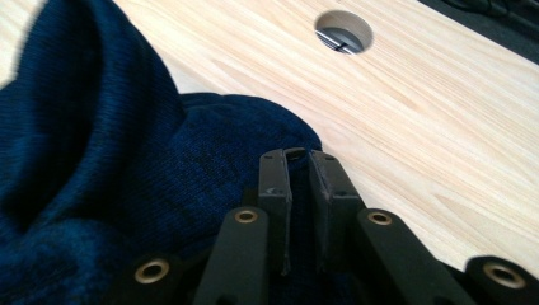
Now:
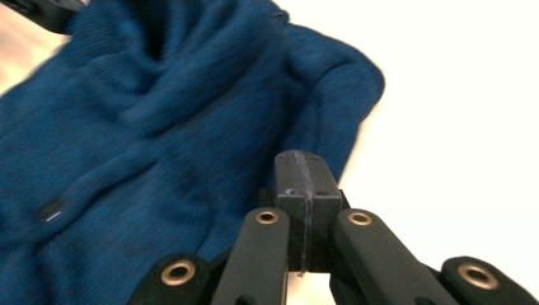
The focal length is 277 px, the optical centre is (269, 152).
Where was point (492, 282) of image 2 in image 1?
on the gripper
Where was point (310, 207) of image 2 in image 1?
moved
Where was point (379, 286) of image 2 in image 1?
on the gripper
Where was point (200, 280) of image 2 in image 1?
on the gripper
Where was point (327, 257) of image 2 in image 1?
on the gripper
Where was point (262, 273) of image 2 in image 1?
on the gripper
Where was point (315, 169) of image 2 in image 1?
on the gripper
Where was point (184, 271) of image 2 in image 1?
on the gripper
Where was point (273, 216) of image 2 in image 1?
on the gripper
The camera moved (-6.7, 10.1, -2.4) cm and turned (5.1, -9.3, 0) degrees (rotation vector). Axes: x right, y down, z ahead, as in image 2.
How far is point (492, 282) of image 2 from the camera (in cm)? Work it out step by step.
Same point in image 1: it moves with the camera, so can't triangulate
Depth: about 5.3 cm
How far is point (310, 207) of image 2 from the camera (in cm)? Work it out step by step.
Same point in image 1: it moved, so can't triangulate
Depth: about 7.7 cm
